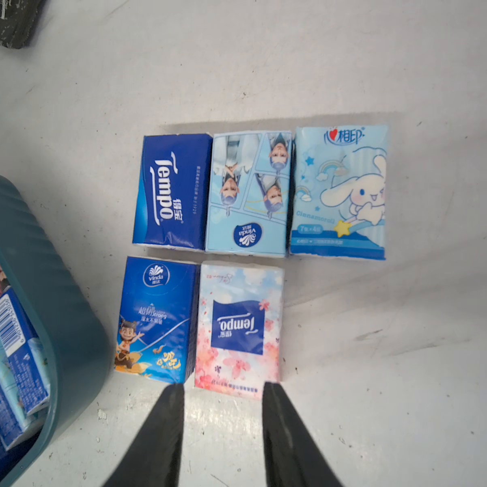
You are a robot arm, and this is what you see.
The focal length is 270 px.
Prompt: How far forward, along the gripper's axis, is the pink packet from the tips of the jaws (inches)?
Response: Roughly 2.6 inches.

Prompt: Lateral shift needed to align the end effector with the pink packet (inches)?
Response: 0.3 inches right.

